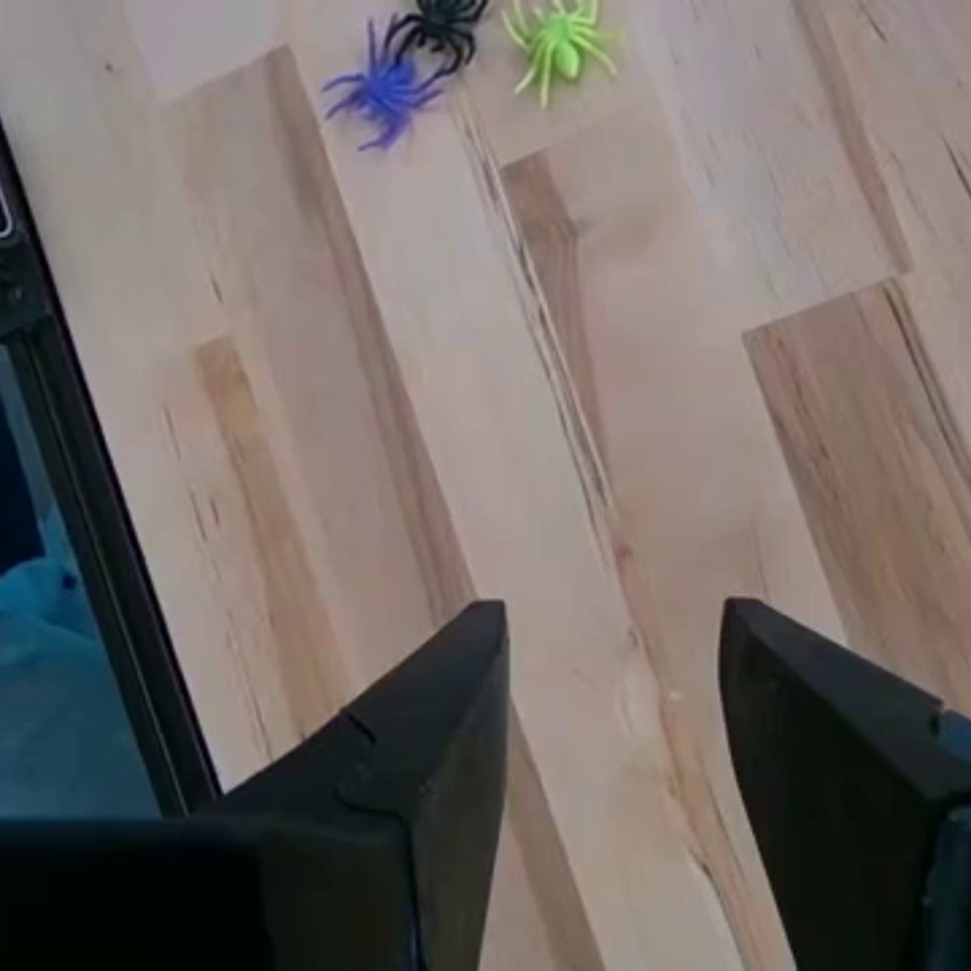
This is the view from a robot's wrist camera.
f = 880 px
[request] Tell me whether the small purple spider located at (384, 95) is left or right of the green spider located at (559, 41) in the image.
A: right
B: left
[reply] B
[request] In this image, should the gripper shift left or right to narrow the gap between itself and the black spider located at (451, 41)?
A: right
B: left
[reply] B
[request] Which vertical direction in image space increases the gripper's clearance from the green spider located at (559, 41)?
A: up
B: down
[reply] B
